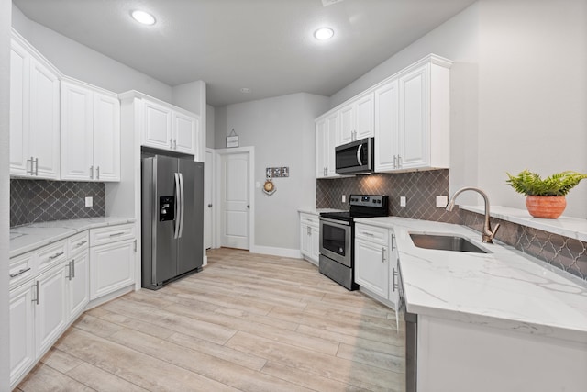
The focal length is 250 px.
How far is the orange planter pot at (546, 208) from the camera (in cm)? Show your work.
Endpoints: (525, 205), (566, 205)
Physical size ≈ 21.6 cm
Apparent size = 566 − 525 = 41 px
Depth = focal length × physical size ÷ apparent size = 250 × 21.6 ÷ 41 = 131.7 cm
